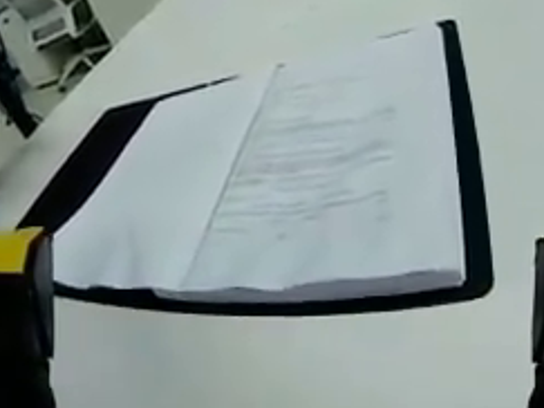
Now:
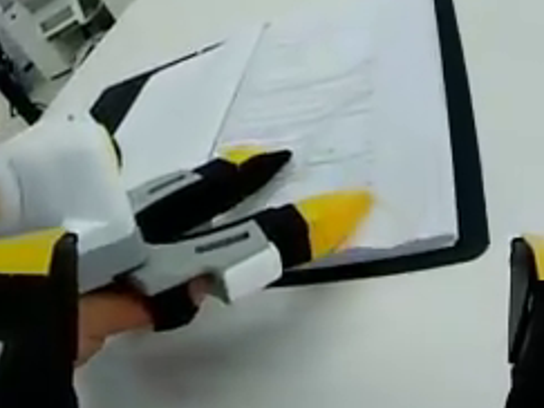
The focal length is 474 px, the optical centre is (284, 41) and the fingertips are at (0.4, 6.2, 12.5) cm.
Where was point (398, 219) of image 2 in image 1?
[409, 255]
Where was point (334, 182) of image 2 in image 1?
[347, 221]
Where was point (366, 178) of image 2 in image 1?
[378, 218]
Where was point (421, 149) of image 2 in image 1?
[432, 194]
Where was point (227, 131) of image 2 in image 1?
[241, 164]
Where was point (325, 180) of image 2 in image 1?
[339, 219]
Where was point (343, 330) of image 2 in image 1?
[354, 359]
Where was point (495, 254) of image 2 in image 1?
[499, 292]
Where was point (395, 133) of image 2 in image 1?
[407, 178]
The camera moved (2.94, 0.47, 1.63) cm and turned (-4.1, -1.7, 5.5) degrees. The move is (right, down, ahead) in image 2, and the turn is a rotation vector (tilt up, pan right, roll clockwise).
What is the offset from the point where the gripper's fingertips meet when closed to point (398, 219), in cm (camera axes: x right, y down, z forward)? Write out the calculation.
In image 1: (409, 255)
Lens distortion: too large to triangulate
Depth ≈ 22.7 cm
Right of the camera ≈ 5.9 cm
Down from the camera ≈ 9.1 cm
Offset = (right, down, depth) − fingertips = (5.9, 9.1, 22.7) − (0.4, 6.2, 12.5) = (5.5, 2.9, 10.2) cm
Is that point where the fingertips would close? no
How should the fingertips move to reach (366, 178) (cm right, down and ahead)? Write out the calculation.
In image 1: (378, 218)
Lens distortion: too large to triangulate
Depth ≈ 26.2 cm
Right of the camera ≈ 4.7 cm
Down from the camera ≈ 7.8 cm
Offset = (right, down, depth) − fingertips = (4.7, 7.8, 26.2) − (0.4, 6.2, 12.5) = (4.3, 1.6, 13.7) cm
Is that point where the fingertips would close? no
